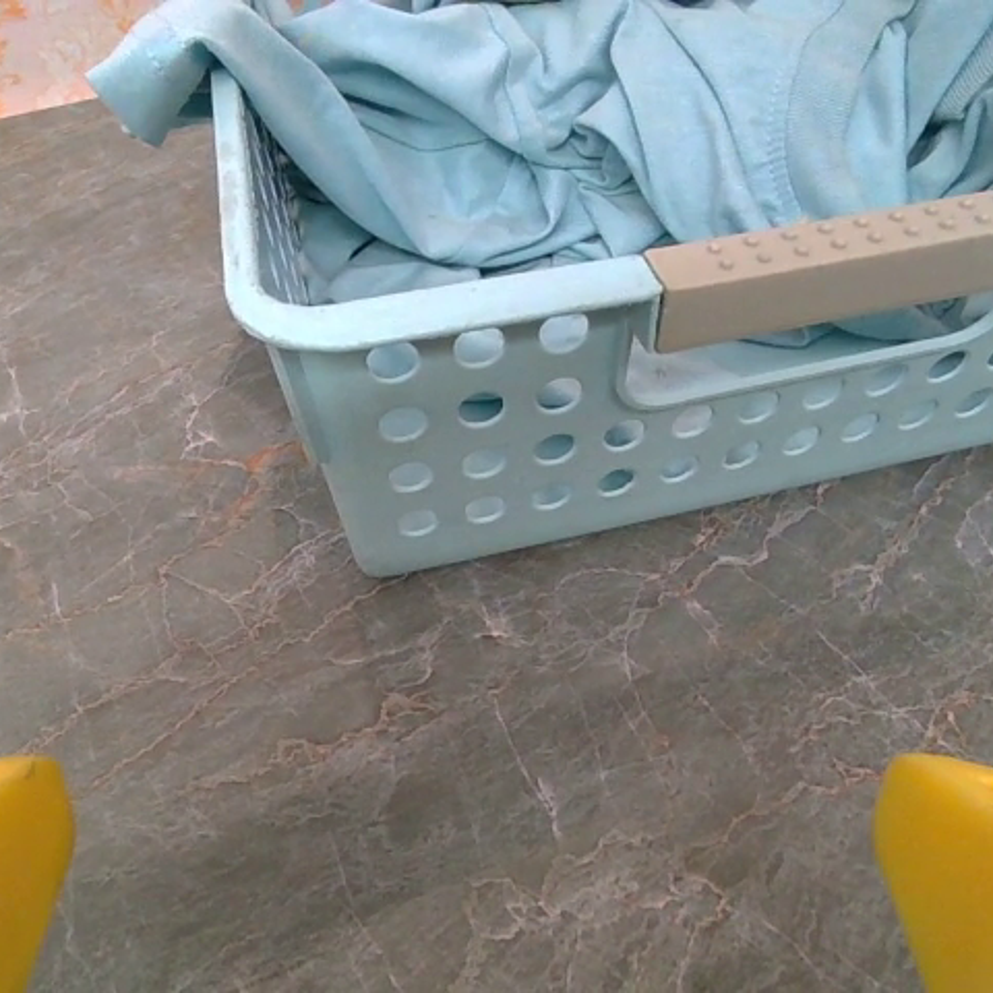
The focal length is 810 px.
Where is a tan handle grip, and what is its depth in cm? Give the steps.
Location: (735, 288)
Opposite edges: (878, 214), (894, 306)
Apparent size = √((894 - 878)² + (306 - 214)²) = 93 px
Actual size ≈ 1.5 cm
Distance from the camera = focal length × actual size / apparent size = 810 × 1.5 / 93 = 13.1 cm
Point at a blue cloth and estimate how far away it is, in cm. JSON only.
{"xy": [472, 139], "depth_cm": 24.0}
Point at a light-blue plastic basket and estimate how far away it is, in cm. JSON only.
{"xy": [491, 414], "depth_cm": 15.1}
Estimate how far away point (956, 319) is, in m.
0.166
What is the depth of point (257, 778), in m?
0.162
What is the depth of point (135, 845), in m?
0.155
